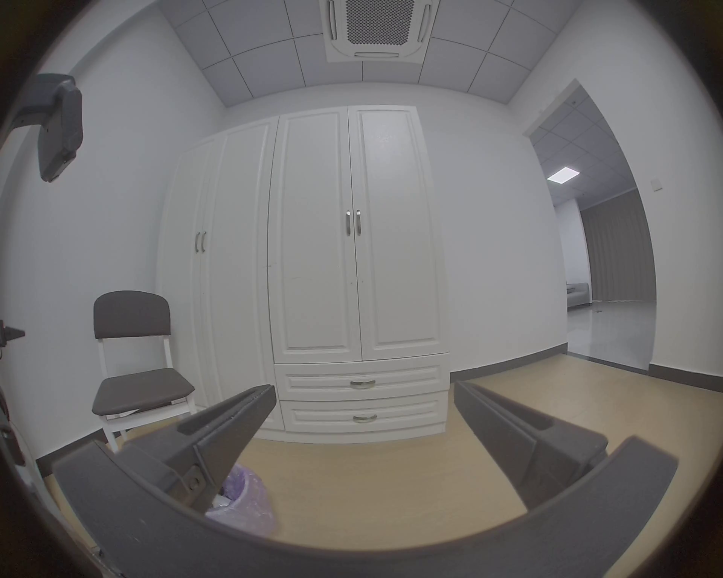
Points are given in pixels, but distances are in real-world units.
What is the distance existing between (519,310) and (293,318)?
5.723 feet

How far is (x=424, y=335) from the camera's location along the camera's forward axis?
0.821m

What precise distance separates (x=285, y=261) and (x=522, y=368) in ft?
6.557

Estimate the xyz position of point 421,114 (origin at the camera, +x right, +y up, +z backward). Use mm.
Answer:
(569, 1658, -1414)

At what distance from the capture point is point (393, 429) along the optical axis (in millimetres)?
806

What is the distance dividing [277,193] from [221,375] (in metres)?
0.942

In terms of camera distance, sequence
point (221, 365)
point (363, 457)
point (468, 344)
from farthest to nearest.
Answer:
point (468, 344) → point (221, 365) → point (363, 457)

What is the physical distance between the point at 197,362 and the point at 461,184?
86.24 inches

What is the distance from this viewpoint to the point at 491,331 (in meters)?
1.380

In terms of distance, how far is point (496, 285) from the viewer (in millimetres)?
1384

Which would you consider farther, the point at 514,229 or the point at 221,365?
the point at 514,229

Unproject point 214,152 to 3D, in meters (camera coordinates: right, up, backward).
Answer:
(-0.880, 0.820, -0.841)

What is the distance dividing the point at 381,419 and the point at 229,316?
2.838 ft

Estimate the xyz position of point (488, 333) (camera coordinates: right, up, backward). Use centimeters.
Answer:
(102.5, -35.8, -138.0)

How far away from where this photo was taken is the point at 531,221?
4.559 feet

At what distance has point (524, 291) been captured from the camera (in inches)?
54.43

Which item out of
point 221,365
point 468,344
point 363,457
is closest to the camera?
point 363,457

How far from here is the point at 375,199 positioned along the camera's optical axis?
0.837 m

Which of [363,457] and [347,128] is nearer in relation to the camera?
[363,457]

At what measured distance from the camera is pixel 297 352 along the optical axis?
81.3cm

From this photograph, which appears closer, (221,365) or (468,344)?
(221,365)

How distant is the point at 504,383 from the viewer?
1.186 meters

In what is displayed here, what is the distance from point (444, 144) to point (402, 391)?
1924 millimetres
